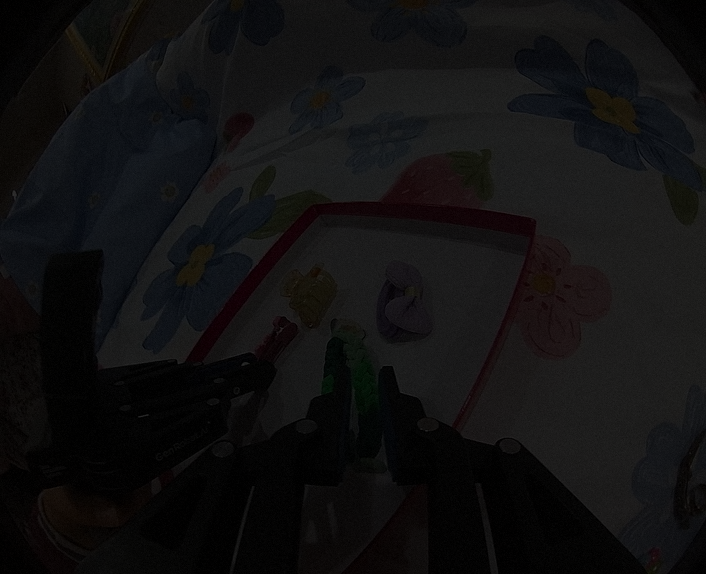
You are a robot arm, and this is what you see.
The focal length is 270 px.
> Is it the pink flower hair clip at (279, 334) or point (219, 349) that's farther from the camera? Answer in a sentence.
When the pink flower hair clip at (279, 334) and point (219, 349) are compared by camera distance, the farther is point (219, 349).
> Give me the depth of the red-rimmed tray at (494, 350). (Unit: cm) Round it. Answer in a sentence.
From the look of it, the red-rimmed tray at (494, 350) is 11 centimeters from the camera.
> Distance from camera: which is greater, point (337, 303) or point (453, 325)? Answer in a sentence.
Ranking point (337, 303) and point (453, 325) by depth, the farther comes out as point (337, 303).
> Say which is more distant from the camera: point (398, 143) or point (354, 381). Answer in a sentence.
In terms of distance to the camera, between point (398, 143) and point (354, 381) the larger belongs to point (398, 143).
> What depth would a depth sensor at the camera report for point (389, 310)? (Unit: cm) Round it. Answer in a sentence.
The camera is separated from point (389, 310) by 15 centimeters.
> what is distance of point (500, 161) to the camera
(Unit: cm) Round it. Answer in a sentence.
From the lens, point (500, 161) is about 19 centimeters away.
